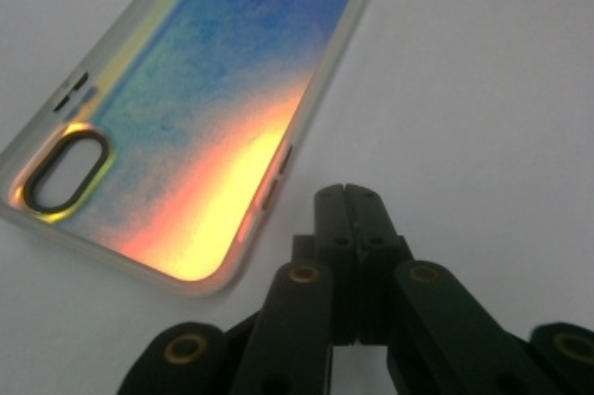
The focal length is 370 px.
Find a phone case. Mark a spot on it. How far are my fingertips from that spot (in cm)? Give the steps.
Where the fingertips would meet: at (339, 217), depth ≈ 11.4 cm
Phone case: at (190, 93), depth ≈ 13.2 cm
Forward = object depth − fingertip depth = 13.2 − 11.4 = 1.8 cm
Right of the fingertips ≈ -5.2 cm
Down from the fingertips ≈ -4.4 cm
Straight-line distance = √(forward² + right² + down²) = √(1.8² + (-5.2)² + (-4.4)²) = 7.0 cm
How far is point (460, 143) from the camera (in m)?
0.138
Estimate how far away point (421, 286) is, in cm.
6.7
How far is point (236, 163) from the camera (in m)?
0.125
